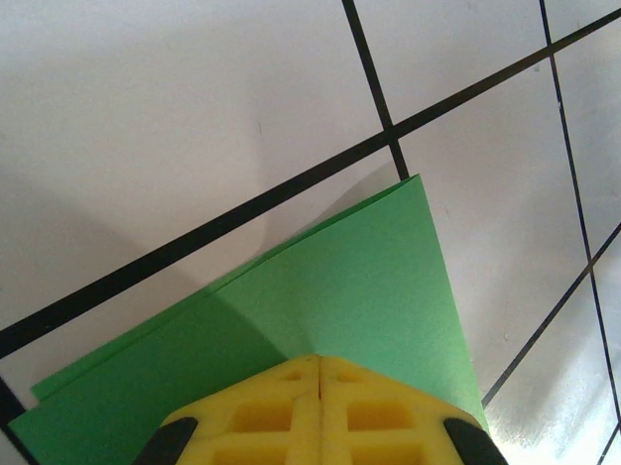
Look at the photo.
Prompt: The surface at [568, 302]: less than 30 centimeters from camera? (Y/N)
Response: Y

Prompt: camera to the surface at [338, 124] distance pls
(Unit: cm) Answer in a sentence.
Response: I'd say 10 centimeters.

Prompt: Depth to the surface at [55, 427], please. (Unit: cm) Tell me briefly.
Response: Roughly 6 centimeters from the viewpoint.

